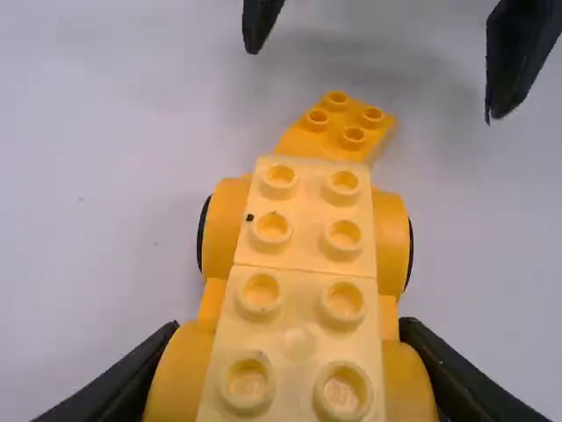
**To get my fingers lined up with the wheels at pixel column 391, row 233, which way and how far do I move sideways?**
right by 0.026m

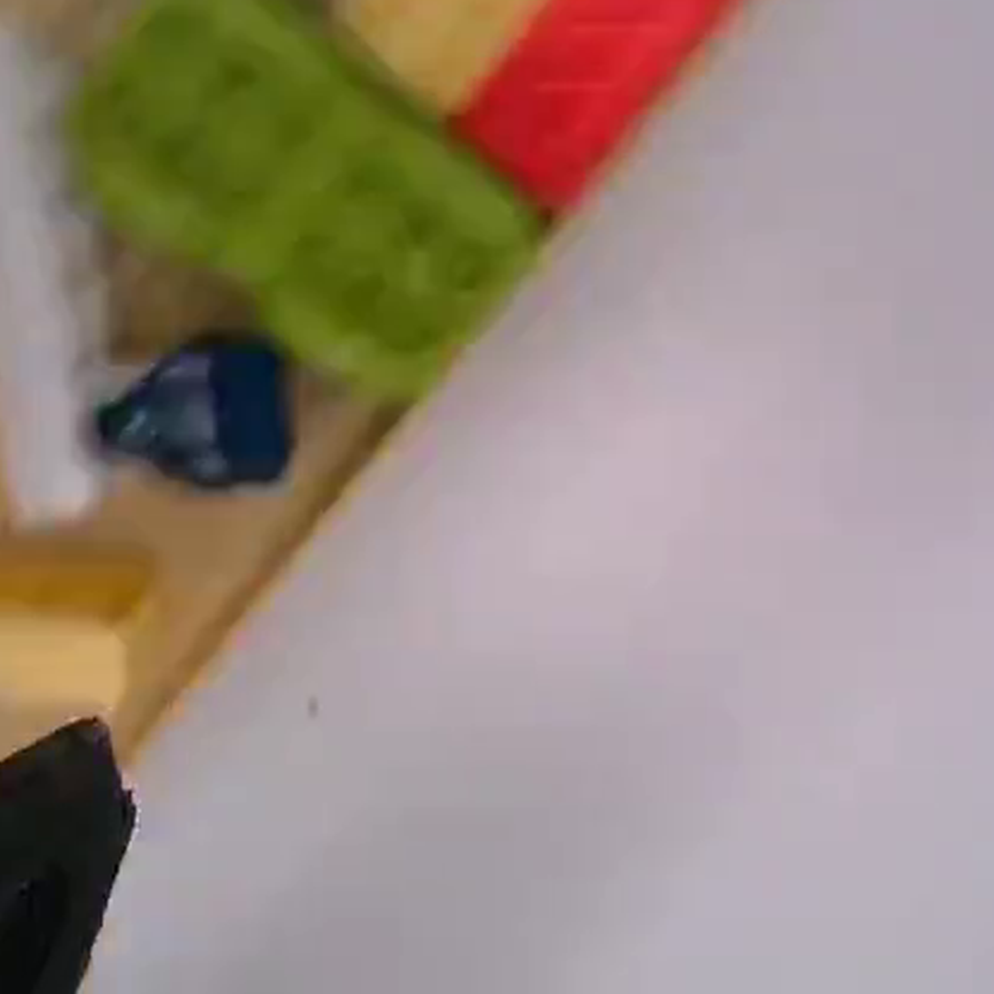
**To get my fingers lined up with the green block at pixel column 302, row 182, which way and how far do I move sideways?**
left by 0.058m

